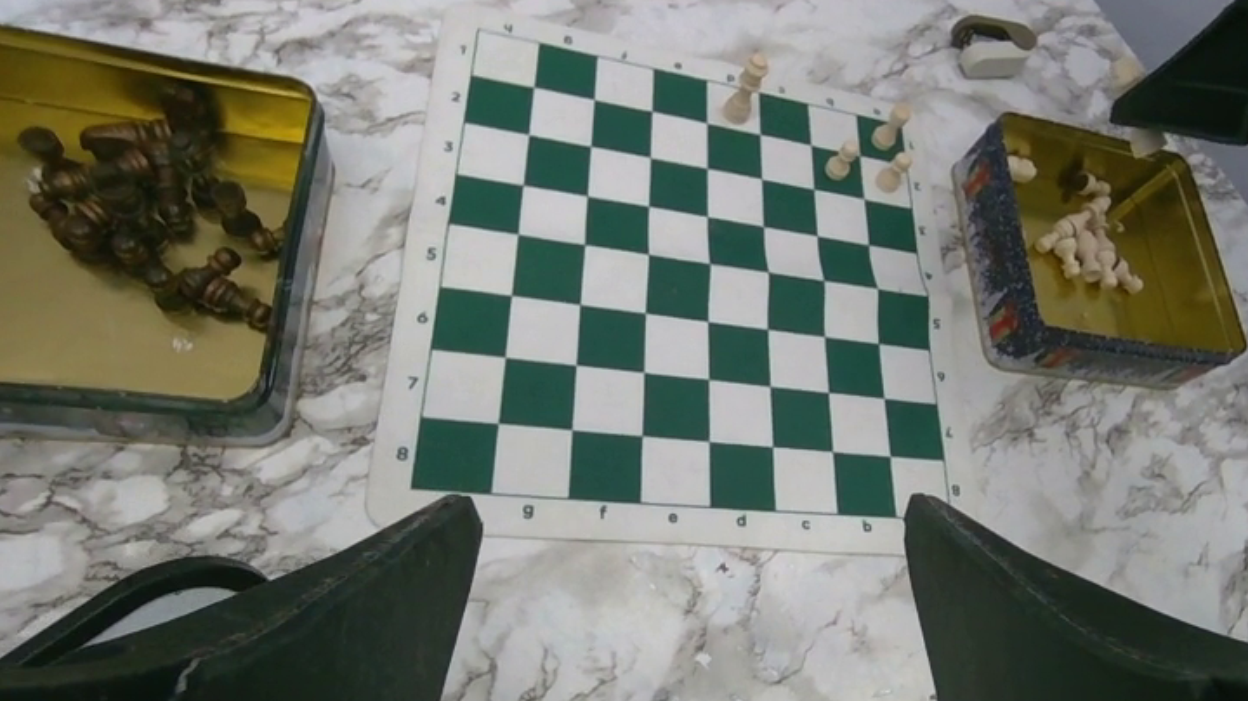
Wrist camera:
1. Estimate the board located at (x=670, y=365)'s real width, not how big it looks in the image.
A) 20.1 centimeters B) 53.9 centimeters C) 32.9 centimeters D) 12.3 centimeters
C)
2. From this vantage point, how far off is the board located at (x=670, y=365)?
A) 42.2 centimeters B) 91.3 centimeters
A)
